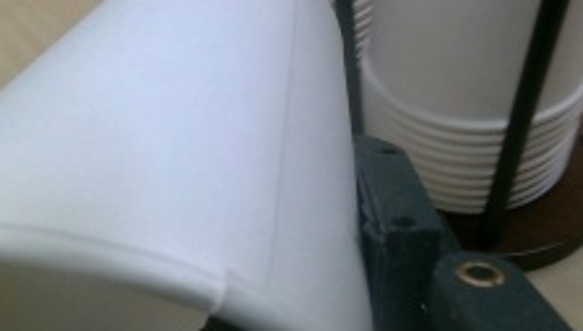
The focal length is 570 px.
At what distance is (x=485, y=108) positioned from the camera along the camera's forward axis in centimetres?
16.5

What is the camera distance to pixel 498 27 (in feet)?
0.483

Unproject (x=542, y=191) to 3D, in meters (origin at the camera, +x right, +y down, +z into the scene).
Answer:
(0.088, 0.009, 0.197)

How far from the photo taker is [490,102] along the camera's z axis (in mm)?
163

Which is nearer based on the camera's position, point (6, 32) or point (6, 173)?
point (6, 173)

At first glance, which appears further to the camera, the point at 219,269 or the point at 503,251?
the point at 503,251

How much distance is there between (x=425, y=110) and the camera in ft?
0.571

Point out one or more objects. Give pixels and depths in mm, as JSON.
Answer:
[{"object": "cup", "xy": [131, 188], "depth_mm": 52}]

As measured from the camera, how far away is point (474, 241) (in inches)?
7.50

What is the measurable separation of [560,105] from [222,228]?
14.8 cm

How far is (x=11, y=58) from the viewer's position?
32.7cm

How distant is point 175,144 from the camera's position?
0.189 feet

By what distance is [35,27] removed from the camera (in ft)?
1.138

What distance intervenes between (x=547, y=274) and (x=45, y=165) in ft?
0.596

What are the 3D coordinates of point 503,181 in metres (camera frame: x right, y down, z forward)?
(0.063, 0.005, 0.169)

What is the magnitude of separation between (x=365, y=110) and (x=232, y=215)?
0.518ft

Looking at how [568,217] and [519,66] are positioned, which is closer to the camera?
[519,66]
